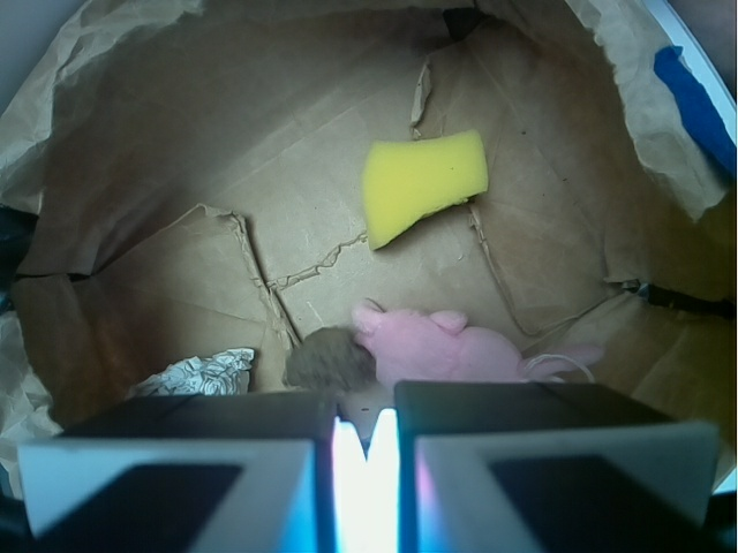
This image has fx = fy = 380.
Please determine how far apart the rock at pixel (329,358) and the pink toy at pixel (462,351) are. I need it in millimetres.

59

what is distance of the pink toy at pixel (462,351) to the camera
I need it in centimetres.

16.0

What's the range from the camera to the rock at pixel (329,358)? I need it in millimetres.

173

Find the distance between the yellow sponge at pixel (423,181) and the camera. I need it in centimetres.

15.7

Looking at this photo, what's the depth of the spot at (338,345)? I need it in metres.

0.176

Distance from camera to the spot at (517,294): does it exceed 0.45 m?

No

